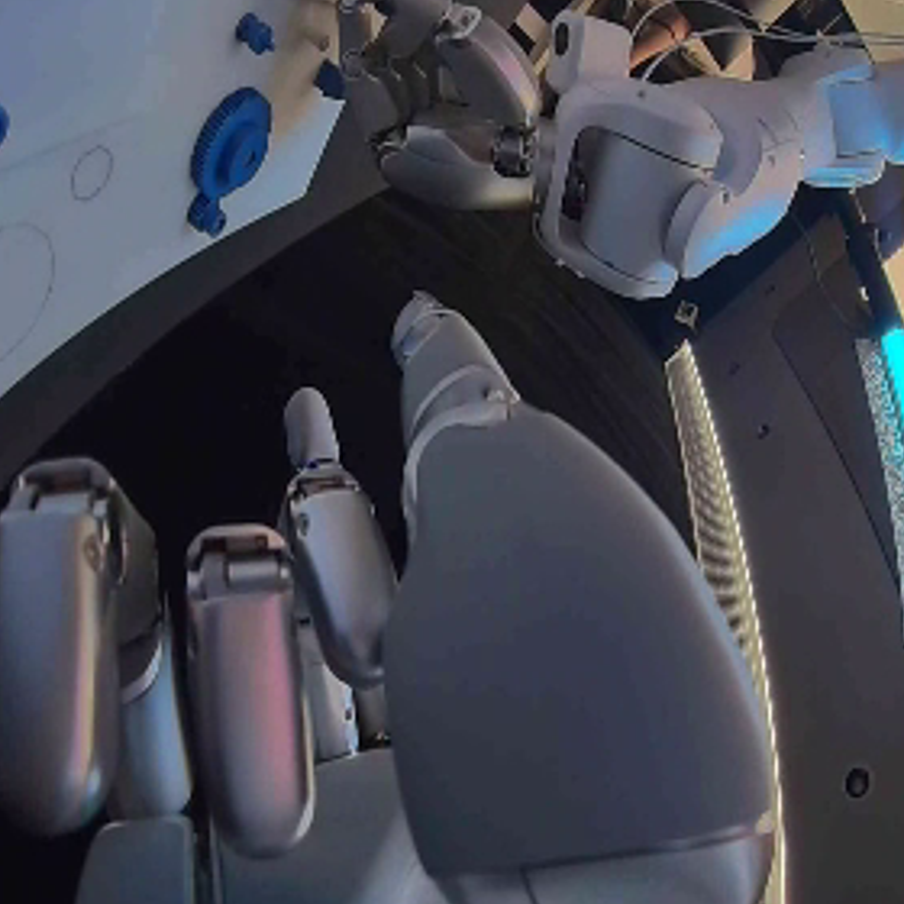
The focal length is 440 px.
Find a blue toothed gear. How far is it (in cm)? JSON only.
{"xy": [234, 137], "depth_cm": 20.8}
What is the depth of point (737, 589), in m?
1.460
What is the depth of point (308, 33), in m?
0.212
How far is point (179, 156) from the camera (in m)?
0.193
